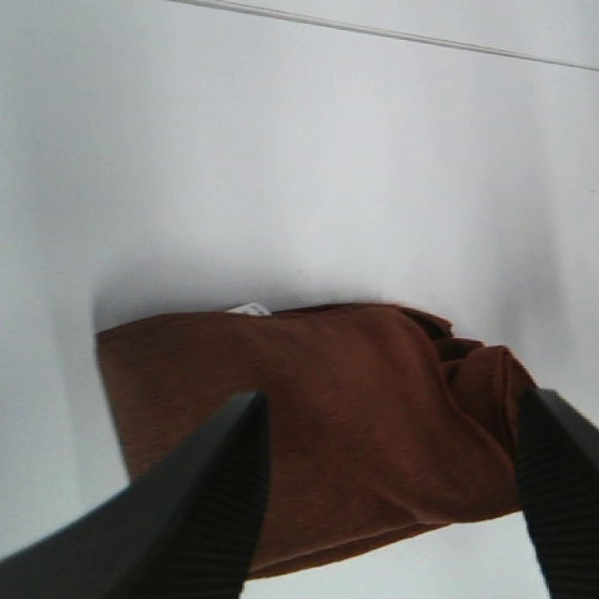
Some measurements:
<question>How much more must the gripper move forward for its fingers to be level with the towel @ (331, 412)? Measure in cm.</question>
<answer>12.9</answer>
<question>By how much, and which way, is the towel @ (331, 412) off to the side of the gripper? Measure in cm. Positive means right.</question>
<answer>-2.5</answer>
